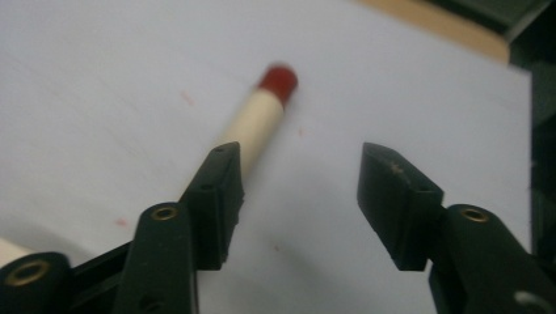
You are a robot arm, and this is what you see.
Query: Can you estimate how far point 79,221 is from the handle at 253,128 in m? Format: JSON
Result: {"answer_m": 0.095}
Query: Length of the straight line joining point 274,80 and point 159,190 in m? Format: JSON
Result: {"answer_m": 0.094}
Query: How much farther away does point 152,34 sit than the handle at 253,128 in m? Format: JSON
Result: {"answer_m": 0.039}
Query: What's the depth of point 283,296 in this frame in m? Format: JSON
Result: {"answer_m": 0.128}
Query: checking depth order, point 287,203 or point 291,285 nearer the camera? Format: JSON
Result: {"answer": "point 291,285"}
